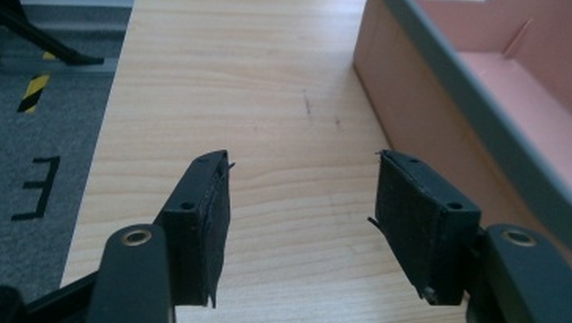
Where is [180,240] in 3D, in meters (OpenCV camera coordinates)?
(-0.022, 0.017, 0.071)

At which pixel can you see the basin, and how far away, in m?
(486, 111), 0.150 m

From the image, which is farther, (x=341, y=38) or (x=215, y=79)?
(x=341, y=38)

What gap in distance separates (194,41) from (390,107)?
185 millimetres

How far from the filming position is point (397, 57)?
22.6 centimetres

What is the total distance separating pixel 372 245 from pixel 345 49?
0.674 ft

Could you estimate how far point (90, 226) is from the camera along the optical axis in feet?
0.600

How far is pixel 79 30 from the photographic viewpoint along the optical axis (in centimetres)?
123.5

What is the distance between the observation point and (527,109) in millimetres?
305

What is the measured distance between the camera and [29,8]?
46.74 inches

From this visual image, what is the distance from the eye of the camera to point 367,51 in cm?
27.6

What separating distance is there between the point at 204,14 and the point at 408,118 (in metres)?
0.236

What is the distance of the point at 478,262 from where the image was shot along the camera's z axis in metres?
0.071

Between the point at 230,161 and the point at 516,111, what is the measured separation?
25.0 cm

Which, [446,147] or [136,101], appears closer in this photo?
[446,147]

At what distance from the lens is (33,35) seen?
40.36 inches

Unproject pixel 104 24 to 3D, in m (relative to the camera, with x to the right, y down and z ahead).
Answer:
(-0.702, -0.532, 1.277)

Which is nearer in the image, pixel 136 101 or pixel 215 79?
pixel 136 101
